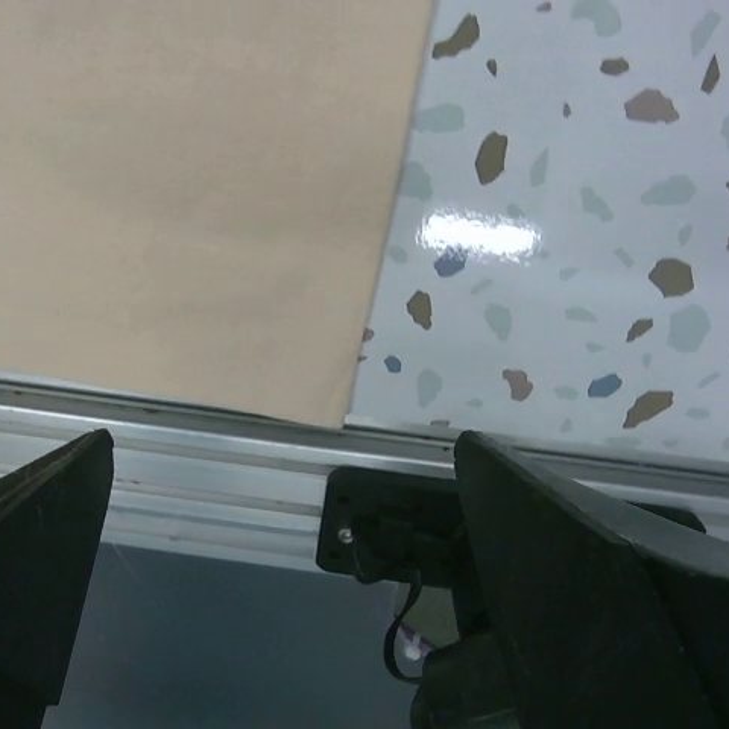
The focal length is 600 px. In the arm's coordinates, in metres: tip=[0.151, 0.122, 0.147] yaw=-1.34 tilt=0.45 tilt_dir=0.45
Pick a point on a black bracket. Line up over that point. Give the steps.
Black bracket: pixel (391, 532)
Going straight down, the gripper lands at: (318, 284)
Error right in the picture ≈ 0.043 m
Error up in the picture ≈ -0.141 m
Picture right, in the arm's axes = (cos(yaw), sin(yaw)) = (cos(-1.34), sin(-1.34)) = (0.229, -0.973)
Picture up, in the arm's axes = (-sin(yaw), cos(yaw)) = (0.973, 0.229)
Move = error right * picture right + error up * picture up = 0.043 * (0.229, -0.973) + (-0.141) * (0.973, 0.229) = (-0.127, -0.074) m
New position = tip + move = (0.151, 0.122) + (-0.127, -0.074) = (0.024, 0.048) m
Length of the move = sqrt((-0.127)^2 + (-0.074)^2) = 0.147 m
Lined up before moving (within 0.02 m)? 0.147 >= 0.02, so no
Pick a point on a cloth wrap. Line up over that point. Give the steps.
Cloth wrap: pixel (94, 183)
Going straight down, the gripper lands at: (318, 284)
Error right in the picture ≈ -0.099 m
Error up in the picture ≈ 0.044 m
Picture right, in the arm's axes = (cos(yaw), sin(yaw)) = (cos(-1.34), sin(-1.34)) = (0.229, -0.973)
Picture up, in the arm's axes = (-sin(yaw), cos(yaw)) = (0.973, 0.229)
Move = error right * picture right + error up * picture up = -0.099 * (0.229, -0.973) + 0.044 * (0.973, 0.229) = (0.020, 0.106) m
New position = tip + move = (0.151, 0.122) + (0.020, 0.106) = (0.171, 0.228) m
Length of the move = sqrt(0.020^2 + 0.106^2) = 0.108 m
Lined up before moving (within 0.02 m)? 0.108 >= 0.02, so no
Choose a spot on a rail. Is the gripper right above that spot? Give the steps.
Rail: pixel (189, 471)
Going straight down, the gripper lands at: (318, 284)
Error right in the picture ≈ -0.071 m
Error up in the picture ≈ -0.113 m
Picture right, in the arm's axes = (cos(yaw), sin(yaw)) = (cos(-1.34), sin(-1.34)) = (0.229, -0.973)
Picture up, in the arm's axes = (-sin(yaw), cos(yaw)) = (0.973, 0.229)
Move = error right * picture right + error up * picture up = -0.071 * (0.229, -0.973) + (-0.113) * (0.973, 0.229) = (-0.126, 0.043) m
New position = tip + move = (0.151, 0.122) + (-0.126, 0.043) = (0.025, 0.165) m
Length of the move = sqrt((-0.126)^2 + 0.043^2) = 0.133 m
Lined up (within 0.02 m)? 0.133 >= 0.02, so no
